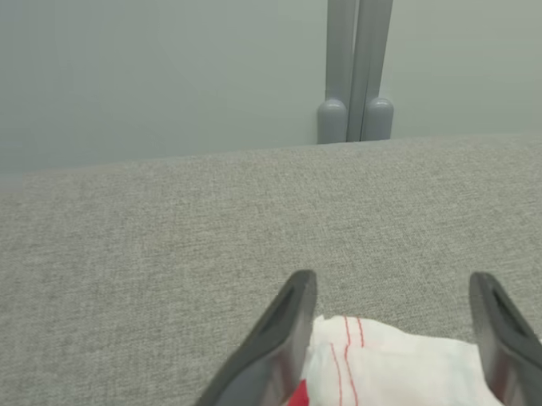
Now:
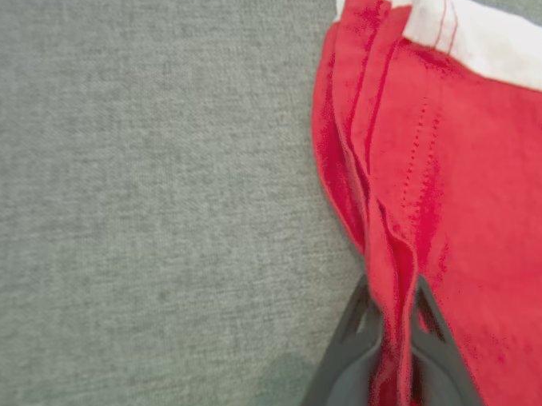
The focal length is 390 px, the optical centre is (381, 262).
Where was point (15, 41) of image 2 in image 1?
out of view
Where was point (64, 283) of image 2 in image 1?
out of view
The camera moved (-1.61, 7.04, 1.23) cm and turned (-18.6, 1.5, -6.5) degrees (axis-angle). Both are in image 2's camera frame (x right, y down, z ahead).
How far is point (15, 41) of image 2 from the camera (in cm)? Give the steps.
Match in image 1: out of view, so can't triangulate
Depth ≈ 10.5 cm
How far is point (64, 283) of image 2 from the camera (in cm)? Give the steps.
Match in image 1: out of view, so can't triangulate
Depth ≈ 8.8 cm
